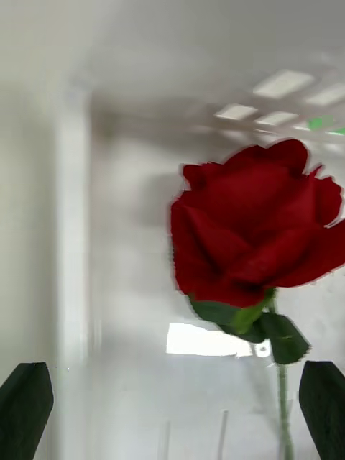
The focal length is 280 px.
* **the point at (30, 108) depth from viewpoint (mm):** 147
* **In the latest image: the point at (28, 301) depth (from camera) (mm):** 167
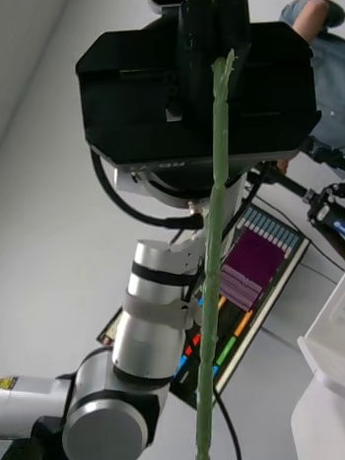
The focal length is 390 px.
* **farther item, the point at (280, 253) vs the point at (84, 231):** point at (84, 231)
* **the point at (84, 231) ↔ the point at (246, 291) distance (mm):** 1076
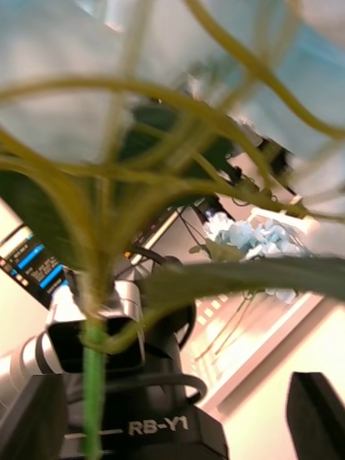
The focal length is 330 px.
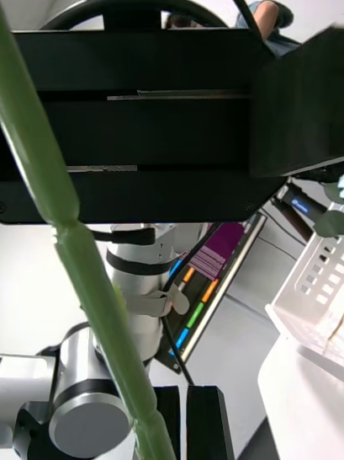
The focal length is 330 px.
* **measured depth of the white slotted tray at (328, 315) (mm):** 669
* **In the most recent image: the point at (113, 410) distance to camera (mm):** 297
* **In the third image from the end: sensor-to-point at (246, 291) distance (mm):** 1978
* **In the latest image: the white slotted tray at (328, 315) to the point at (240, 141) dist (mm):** 662
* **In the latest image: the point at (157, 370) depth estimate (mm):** 2358
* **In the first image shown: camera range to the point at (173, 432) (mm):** 215
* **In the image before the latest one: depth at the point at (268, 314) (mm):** 626
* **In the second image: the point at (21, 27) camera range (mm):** 2394
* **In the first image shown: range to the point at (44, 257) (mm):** 164
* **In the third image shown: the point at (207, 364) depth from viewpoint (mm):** 667
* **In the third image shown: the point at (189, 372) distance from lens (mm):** 655
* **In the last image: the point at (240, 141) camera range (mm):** 115
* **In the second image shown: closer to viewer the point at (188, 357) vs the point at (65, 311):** point at (188, 357)
